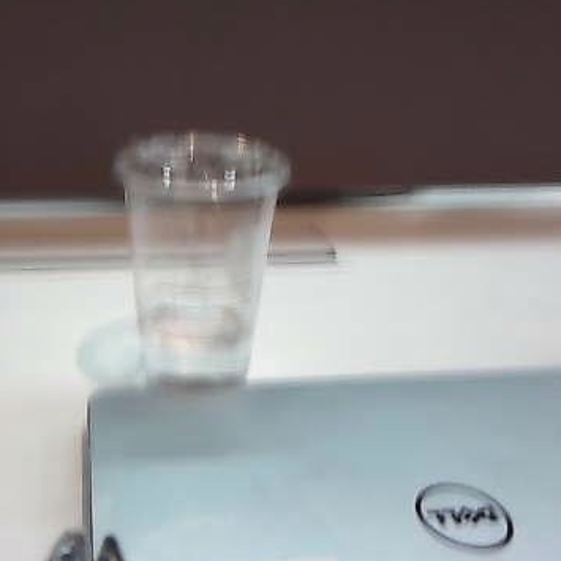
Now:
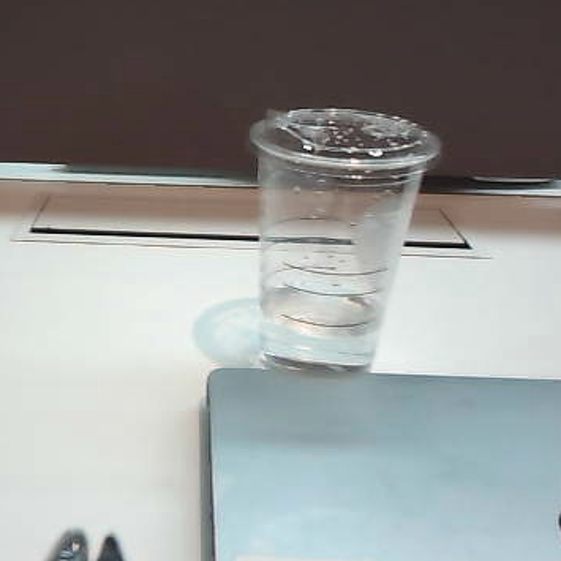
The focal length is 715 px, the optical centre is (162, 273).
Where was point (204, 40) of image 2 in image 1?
[75, 70]
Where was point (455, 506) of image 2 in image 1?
[322, 501]
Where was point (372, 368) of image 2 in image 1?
[246, 377]
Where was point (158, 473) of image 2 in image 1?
[41, 500]
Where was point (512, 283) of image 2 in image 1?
[373, 290]
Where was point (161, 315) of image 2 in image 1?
[43, 342]
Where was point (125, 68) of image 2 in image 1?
out of view
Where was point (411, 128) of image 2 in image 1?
[264, 150]
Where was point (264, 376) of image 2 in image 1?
[140, 396]
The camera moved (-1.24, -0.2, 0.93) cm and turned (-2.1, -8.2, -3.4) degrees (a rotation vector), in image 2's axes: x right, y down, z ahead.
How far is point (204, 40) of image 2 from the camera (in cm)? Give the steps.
Match in image 1: (75, 70)
Lens distortion: small
Corrected for the turn = (75, 70) rotated by (2.1, 8.2, 3.4) degrees = (190, 41)
Parallax in x = 190 - 204 = -14 px
Pixels from centre = 190 - 162 = 28 px
Depth = (focal length * move right - pixels from centre * move ahead) / parallax = (715 * (-1.24) - 28 * 0.93) / (-14) = (-886.6 - 26.04) / (-14) = -912.64 / (-14) = 65.2 cm
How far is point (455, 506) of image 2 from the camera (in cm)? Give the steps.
Match in image 1: (322, 501)
Lens distortion: small
Corrected for the turn = (322, 501) rotated by (2.1, 8.2, 3.4) degrees = (417, 494)
Parallax in x = 417 - 455 = -38 px
Pixels from centre = 417 - 162 = 255 px
Depth = (focal length * move right - pixels from centre * move ahead) / parallax = (715 * (-1.24) - 255 * 0.93) / (-38) = (-886.6 - 237.15) / (-38) = -1123.75 / (-38) = 29.6 cm
